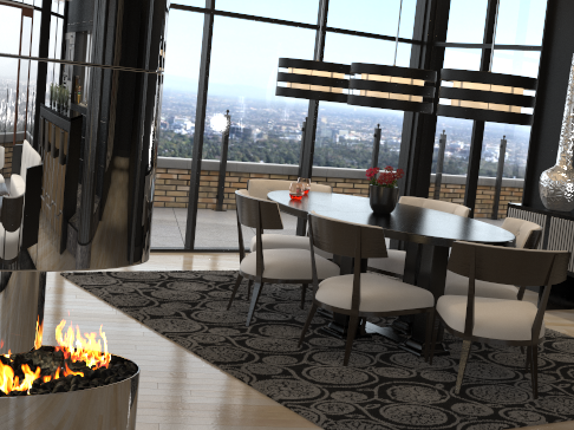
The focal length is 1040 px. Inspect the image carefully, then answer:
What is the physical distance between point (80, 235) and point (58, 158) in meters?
0.23

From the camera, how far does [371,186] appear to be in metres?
6.48

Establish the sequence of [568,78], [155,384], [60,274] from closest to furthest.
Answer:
[155,384] → [60,274] → [568,78]

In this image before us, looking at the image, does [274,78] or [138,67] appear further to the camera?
[274,78]

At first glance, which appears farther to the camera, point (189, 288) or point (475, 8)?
point (475, 8)

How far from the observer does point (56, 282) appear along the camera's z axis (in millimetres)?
7249

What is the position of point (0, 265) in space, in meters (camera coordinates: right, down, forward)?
(-0.79, 0.14, 2.97)

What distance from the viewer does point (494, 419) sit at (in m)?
4.92

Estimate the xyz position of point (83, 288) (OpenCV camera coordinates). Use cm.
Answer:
(-136, 50, 714)

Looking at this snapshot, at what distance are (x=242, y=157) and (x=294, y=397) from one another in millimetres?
4412

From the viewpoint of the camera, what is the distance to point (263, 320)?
21.6ft

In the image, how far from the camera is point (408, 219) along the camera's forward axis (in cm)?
631

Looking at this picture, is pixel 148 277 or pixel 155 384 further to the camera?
pixel 148 277

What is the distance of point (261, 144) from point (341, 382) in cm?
420

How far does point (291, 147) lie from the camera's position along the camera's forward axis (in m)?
9.39

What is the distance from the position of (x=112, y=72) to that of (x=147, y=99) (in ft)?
0.54

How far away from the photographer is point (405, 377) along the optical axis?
553cm

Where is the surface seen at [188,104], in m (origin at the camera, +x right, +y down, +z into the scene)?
(-0.82, -0.92, 8.84)

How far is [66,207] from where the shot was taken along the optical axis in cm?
303

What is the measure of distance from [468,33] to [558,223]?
2.53 metres

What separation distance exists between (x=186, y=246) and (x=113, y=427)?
19.0 ft

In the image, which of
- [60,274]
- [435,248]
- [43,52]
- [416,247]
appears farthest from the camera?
[60,274]

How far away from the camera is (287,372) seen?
17.9 ft
